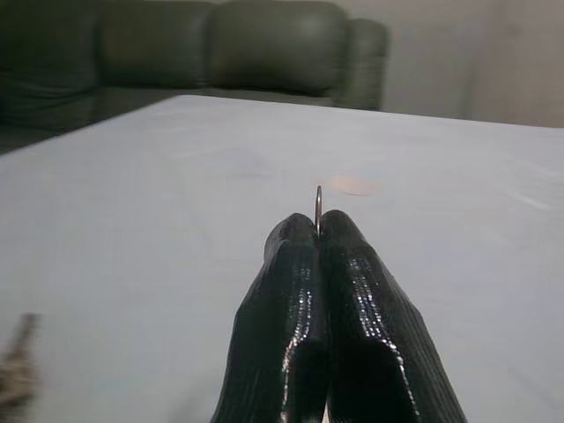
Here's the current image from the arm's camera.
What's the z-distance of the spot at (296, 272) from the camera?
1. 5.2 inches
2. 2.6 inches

2.

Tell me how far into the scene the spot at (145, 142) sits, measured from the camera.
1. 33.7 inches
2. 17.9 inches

2.

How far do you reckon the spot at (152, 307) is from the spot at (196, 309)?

1.0 inches

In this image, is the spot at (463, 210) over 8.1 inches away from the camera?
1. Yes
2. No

1.

